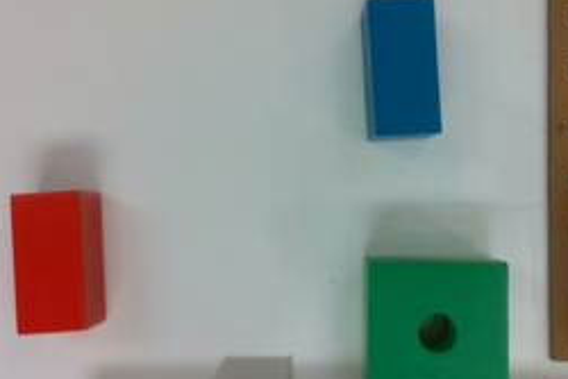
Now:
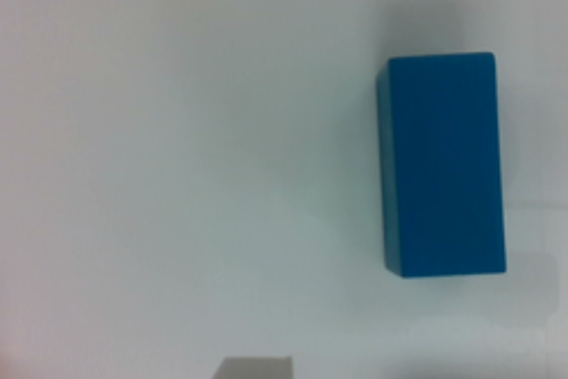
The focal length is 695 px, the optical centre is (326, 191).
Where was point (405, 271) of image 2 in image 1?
[379, 132]
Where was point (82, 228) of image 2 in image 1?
[169, 116]
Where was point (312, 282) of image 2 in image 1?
[320, 151]
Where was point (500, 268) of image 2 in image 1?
[438, 129]
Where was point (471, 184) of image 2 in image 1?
[419, 77]
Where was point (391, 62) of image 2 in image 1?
[368, 0]
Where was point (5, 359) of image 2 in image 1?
[120, 202]
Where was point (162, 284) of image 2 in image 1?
[221, 153]
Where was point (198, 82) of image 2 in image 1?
[244, 20]
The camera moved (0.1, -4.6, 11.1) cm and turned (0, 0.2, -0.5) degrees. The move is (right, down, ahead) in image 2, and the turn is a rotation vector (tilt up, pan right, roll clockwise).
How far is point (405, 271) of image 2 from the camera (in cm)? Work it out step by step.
In image 1: (379, 132)
Lens distortion: small
Corrected for the turn = (379, 132) rotated by (0, -0.2, 0.5) degrees = (377, 132)
Disparity in y = 132 − 271 = -139 px
Pixels from centre = 132 − 191 = -59 px
Depth = (focal length × move down − pixels from centre × move ahead) ÷ disparity = (695 × (-4.6) − (-59) × 11.1) ÷ (-139) = (-3197 − (-654.9)) ÷ (-139) = -2542.1 ÷ (-139) = 18.3 cm
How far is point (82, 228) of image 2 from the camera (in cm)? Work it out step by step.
In image 1: (169, 116)
Lens distortion: small
Corrected for the turn = (169, 116) rotated by (0, -0.2, 0.5) degrees = (167, 115)
Disparity in y = 115 − 228 = -113 px
Pixels from centre = 115 − 191 = -76 px
Depth = (focal length × move down − pixels from centre × move ahead) ÷ disparity = (695 × (-4.6) − (-76) × 11.1) ÷ (-113) = (-3197 − (-843.6)) ÷ (-113) = -2353.4 ÷ (-113) = 20.8 cm
